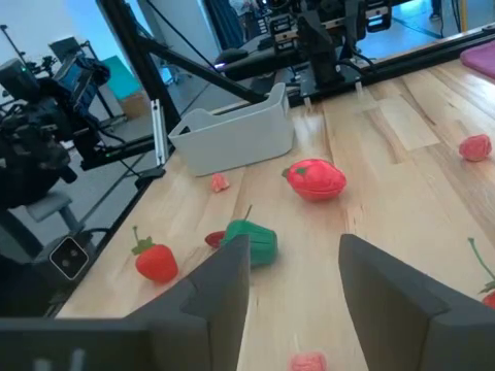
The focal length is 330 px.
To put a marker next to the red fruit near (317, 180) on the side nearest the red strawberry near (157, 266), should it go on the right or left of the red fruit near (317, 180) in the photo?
left
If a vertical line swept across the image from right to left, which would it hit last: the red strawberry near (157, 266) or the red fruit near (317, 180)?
the red strawberry
